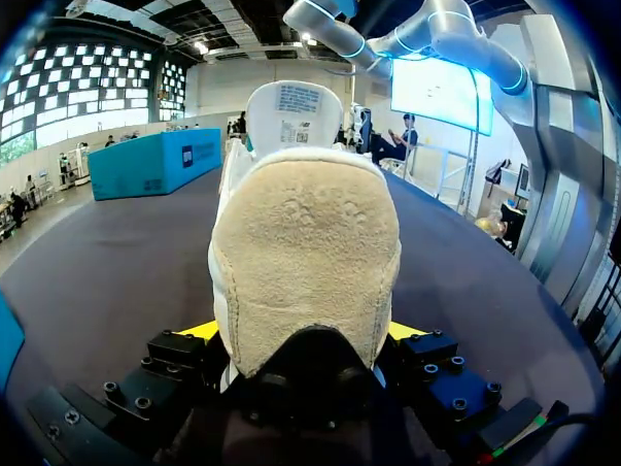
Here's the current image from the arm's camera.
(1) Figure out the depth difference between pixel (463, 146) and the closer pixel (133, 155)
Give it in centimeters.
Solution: 209.0
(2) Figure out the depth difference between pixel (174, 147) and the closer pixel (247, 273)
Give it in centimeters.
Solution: 33.4
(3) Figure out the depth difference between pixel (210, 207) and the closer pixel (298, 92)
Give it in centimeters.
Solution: 20.6
